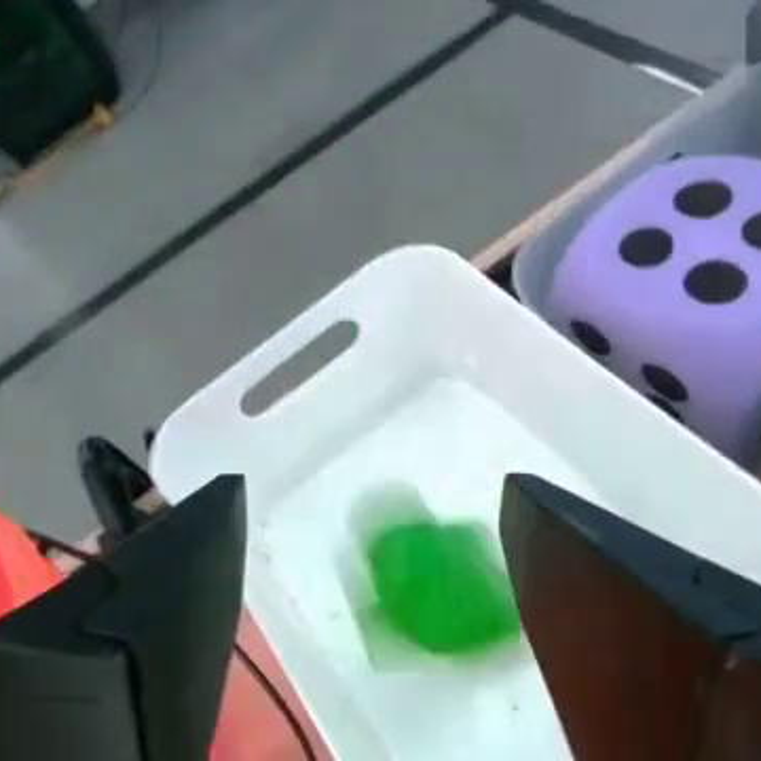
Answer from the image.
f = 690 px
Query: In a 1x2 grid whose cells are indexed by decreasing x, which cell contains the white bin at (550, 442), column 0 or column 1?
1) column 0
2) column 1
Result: 1
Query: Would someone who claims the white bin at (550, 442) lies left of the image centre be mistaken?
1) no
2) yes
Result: 2
